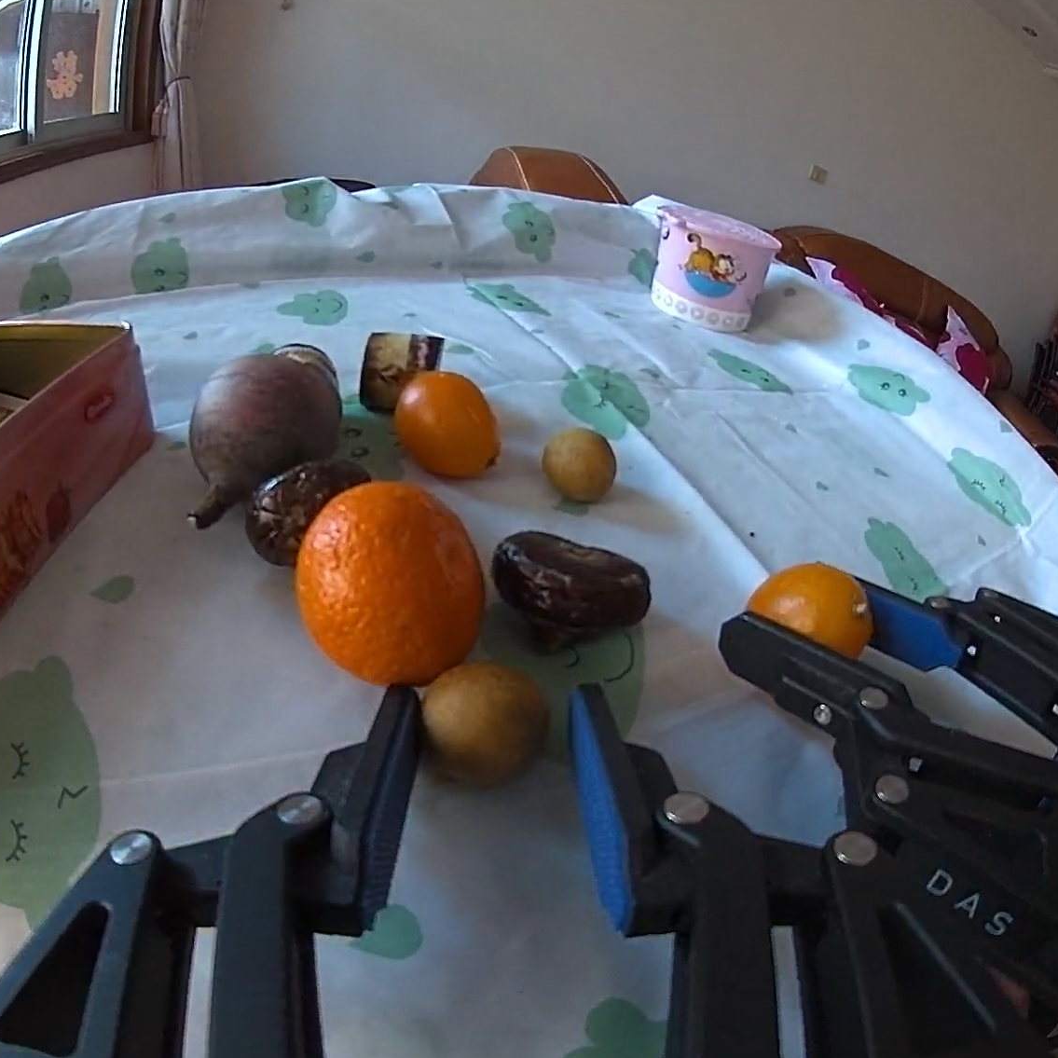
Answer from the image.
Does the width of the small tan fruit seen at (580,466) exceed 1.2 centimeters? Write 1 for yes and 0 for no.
1

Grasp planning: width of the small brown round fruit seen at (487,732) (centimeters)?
About 2.5 centimeters, judging by the image.

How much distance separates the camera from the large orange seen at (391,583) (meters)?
0.111 meters, roughly.

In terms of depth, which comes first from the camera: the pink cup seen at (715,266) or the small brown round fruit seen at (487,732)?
the small brown round fruit

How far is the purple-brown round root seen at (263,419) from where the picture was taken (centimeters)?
Looks like 14.5 centimeters.

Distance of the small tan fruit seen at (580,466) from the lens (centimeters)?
It's about 19.0 centimeters away.

